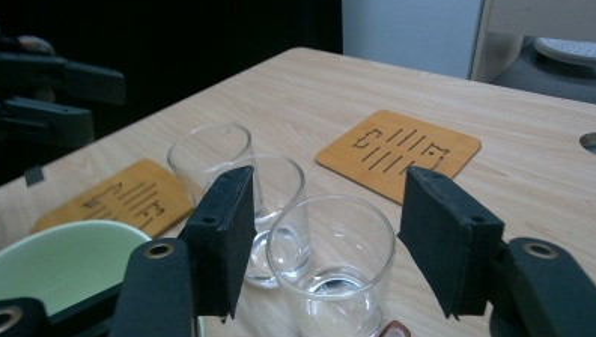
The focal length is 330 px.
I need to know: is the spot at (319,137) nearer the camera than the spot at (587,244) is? no
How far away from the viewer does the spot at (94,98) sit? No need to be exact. approximately 248 mm
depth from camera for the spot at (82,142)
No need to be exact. approximately 198 mm
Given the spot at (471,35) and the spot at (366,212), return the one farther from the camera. the spot at (471,35)
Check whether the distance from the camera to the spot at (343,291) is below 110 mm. no
